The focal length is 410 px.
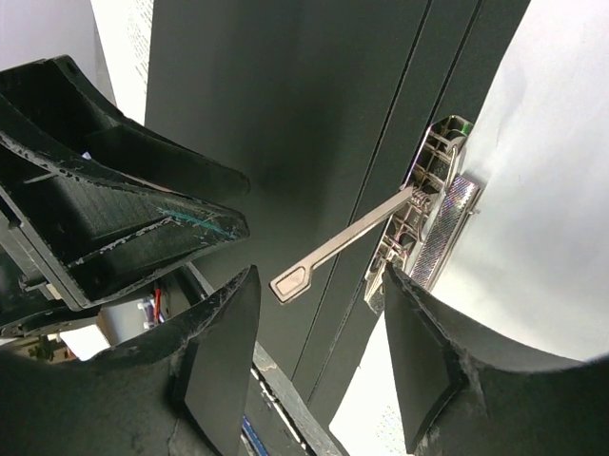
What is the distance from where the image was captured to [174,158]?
23.8cm

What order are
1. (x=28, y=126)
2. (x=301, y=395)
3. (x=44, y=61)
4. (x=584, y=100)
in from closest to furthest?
(x=584, y=100) → (x=28, y=126) → (x=44, y=61) → (x=301, y=395)

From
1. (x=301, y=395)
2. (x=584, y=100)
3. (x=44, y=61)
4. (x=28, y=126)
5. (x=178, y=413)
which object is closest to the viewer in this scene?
(x=178, y=413)

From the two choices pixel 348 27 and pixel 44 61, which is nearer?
pixel 348 27

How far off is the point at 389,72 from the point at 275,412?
0.251m

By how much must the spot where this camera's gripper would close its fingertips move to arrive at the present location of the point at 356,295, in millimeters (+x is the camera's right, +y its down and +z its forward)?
(20, 17, 59)

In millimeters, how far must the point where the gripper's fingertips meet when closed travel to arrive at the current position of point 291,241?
97

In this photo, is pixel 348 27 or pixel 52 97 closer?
pixel 348 27

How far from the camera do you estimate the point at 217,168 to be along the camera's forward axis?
24.4cm

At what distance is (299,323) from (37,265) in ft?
0.460

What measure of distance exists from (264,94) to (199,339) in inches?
7.27

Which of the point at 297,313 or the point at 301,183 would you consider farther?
the point at 297,313

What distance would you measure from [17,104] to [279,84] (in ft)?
0.404

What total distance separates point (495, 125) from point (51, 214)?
0.588 feet

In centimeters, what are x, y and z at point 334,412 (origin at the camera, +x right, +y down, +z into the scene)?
(1.8, 11.0, 24.3)

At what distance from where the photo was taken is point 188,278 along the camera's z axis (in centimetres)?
39.0

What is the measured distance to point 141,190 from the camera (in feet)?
0.601

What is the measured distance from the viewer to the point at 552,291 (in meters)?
0.131

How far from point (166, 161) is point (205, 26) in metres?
0.105

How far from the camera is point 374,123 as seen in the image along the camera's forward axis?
17.8 centimetres

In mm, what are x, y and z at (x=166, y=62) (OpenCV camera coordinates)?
(-109, -133, 334)

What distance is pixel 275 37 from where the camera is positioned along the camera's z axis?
0.221m

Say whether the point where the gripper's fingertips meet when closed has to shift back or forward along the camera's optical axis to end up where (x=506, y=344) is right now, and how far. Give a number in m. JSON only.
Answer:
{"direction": "back", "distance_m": 0.073}

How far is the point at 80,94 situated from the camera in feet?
0.717

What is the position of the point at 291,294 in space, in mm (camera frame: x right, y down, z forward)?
(-4, 24, 145)

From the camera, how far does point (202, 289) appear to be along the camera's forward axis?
37.6cm

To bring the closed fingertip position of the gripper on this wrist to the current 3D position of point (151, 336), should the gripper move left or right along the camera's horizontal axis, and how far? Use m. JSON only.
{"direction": "left", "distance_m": 0.038}
